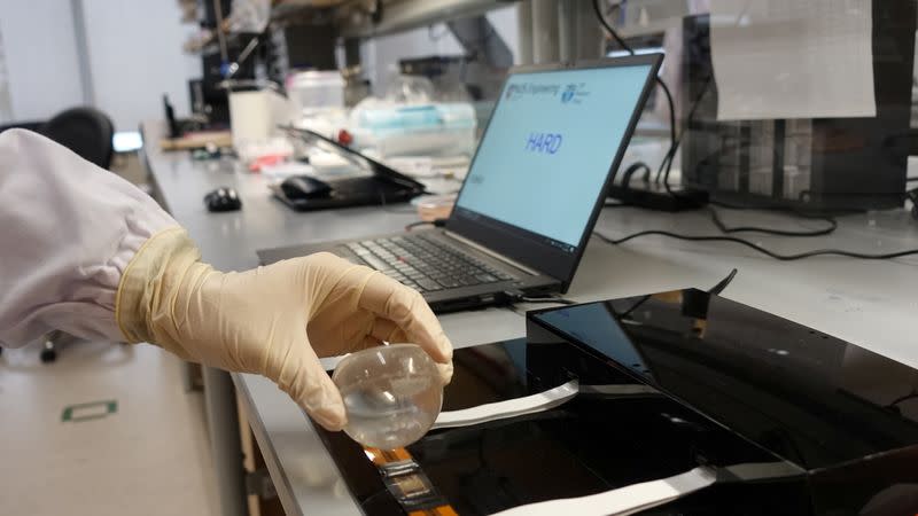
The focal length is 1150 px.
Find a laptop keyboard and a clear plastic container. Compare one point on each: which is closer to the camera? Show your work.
Laptop keyboard: pixel (426, 263), depth ≈ 96.0 cm
Clear plastic container: pixel (389, 395), depth ≈ 66.0 cm
Compare the depths: 66.0 < 96.0
Answer: clear plastic container
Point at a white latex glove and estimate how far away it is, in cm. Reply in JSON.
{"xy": [272, 315], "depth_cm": 71.7}
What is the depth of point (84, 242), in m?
0.77
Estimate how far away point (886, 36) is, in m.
1.02
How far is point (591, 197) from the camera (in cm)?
87.8
